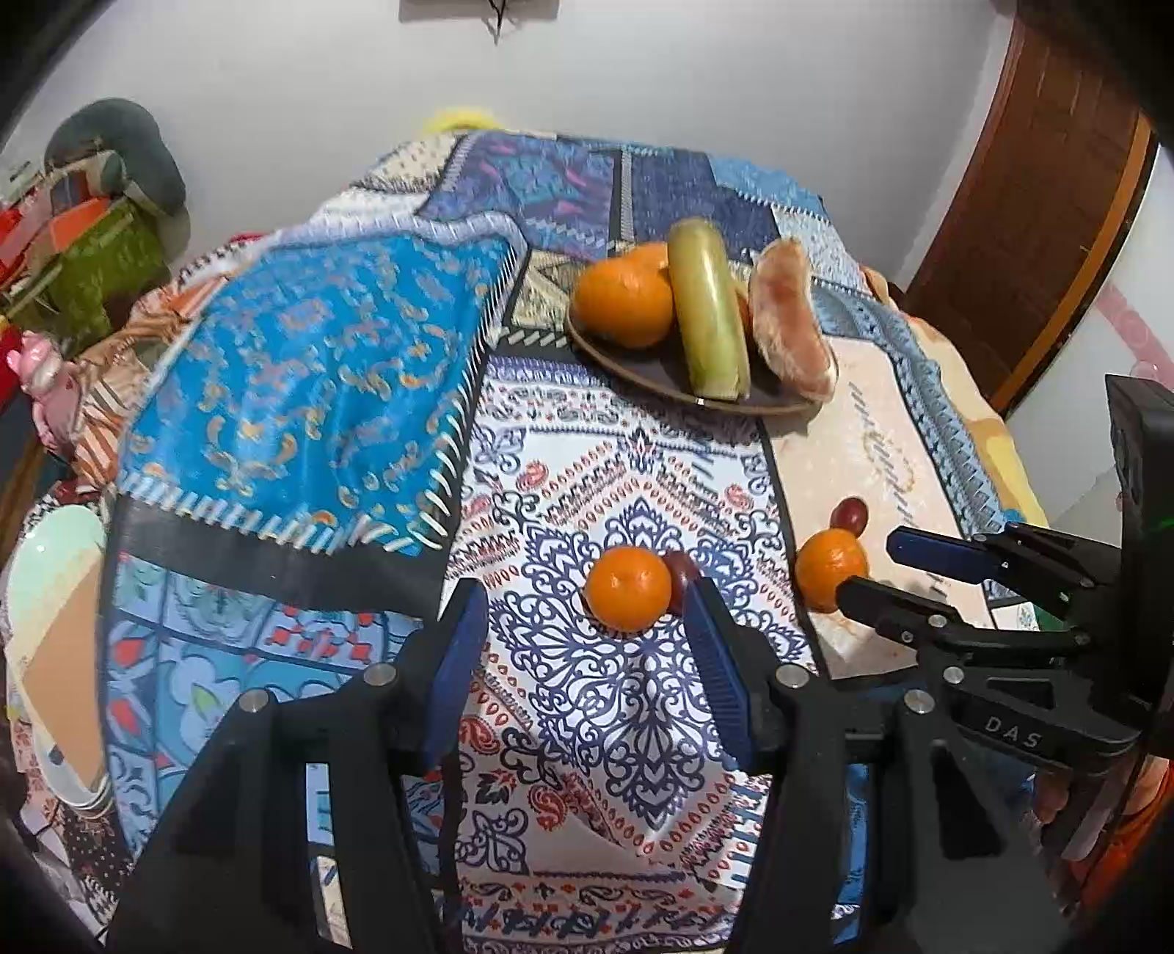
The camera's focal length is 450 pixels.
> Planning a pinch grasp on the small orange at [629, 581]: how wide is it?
Roughly 3.4 centimeters
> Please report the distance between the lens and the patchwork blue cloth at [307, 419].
Roughly 19.4 centimeters
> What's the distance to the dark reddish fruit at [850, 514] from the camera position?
Roughly 21.6 centimeters
